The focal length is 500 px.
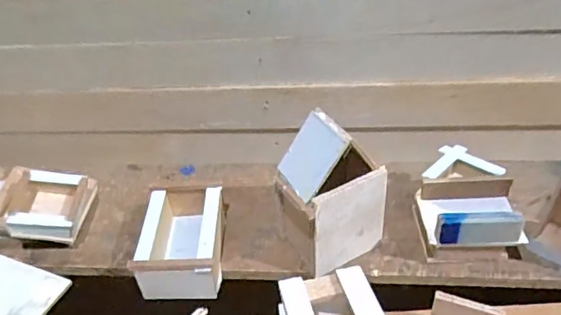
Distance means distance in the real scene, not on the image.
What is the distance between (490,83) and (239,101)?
0.345 metres

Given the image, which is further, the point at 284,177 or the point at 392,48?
the point at 392,48

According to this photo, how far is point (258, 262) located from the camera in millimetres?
637

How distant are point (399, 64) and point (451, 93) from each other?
0.091m

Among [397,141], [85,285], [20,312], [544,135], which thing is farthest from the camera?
[397,141]

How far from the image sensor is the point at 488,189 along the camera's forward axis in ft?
2.077

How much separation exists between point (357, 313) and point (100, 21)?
1.578 ft

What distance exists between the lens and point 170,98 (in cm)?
71.3

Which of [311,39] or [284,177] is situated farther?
[311,39]

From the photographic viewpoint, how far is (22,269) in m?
0.616

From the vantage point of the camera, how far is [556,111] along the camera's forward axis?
0.696 meters

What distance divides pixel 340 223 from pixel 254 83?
0.236m

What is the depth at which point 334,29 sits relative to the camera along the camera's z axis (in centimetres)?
64.4

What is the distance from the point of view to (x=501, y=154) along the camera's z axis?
2.544 feet

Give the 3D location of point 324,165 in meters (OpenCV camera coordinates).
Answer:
(0.047, 0.009, 0.540)

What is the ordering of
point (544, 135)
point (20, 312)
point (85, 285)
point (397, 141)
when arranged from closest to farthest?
1. point (20, 312)
2. point (85, 285)
3. point (544, 135)
4. point (397, 141)

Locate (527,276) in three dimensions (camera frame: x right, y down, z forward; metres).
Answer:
(0.294, 0.142, 0.596)

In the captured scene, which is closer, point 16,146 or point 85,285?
point 85,285

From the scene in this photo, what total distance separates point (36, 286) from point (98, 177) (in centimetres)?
22.9

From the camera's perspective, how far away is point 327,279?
532 millimetres

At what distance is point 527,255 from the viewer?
0.612 metres

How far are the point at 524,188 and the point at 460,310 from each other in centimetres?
26.1

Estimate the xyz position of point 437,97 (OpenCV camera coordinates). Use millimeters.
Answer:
(219, -84, 697)
